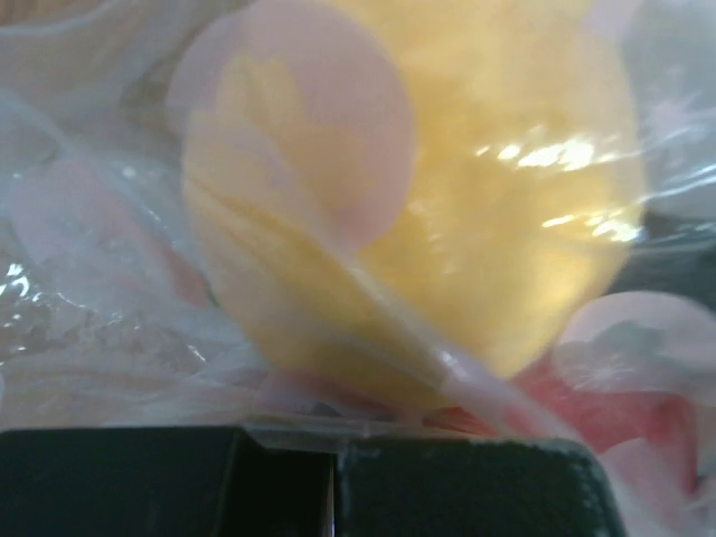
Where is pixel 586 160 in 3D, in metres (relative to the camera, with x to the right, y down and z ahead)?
(0.051, -0.026, 0.100)

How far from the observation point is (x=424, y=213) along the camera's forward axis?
9.5 centimetres

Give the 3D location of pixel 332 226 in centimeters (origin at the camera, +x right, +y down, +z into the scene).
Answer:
(-0.7, -1.0, 9.6)

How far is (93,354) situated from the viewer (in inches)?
4.63

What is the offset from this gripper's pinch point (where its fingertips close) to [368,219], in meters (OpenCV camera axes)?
(0.009, -0.036, -0.053)

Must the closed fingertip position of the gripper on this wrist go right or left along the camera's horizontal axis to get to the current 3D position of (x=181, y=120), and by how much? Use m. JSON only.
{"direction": "left", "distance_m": 0.037}

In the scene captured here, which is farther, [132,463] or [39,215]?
[39,215]

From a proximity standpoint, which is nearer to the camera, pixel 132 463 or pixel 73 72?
pixel 132 463

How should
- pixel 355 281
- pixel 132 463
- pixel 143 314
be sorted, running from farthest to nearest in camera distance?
pixel 143 314
pixel 355 281
pixel 132 463

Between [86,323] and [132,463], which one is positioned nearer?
[132,463]

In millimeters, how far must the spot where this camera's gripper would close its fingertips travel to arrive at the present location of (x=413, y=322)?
58

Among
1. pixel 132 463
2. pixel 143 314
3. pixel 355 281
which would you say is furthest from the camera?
pixel 143 314

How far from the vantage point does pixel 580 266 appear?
9.8cm

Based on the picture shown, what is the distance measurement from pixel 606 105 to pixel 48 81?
136mm

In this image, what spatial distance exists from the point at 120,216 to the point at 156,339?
34 mm

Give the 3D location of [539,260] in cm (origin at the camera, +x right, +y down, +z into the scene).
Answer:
(3.9, -0.3, 9.7)

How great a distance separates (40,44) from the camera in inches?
4.00

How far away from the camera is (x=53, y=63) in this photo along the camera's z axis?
105mm

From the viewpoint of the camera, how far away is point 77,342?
118 mm

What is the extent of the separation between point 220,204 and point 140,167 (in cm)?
3.0

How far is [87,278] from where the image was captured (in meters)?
0.12

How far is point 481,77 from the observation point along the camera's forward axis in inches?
3.85

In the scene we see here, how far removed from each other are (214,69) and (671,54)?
11.2cm

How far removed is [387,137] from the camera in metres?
0.10

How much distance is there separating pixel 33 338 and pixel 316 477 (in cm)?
11.2

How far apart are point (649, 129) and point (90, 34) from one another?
0.459 feet
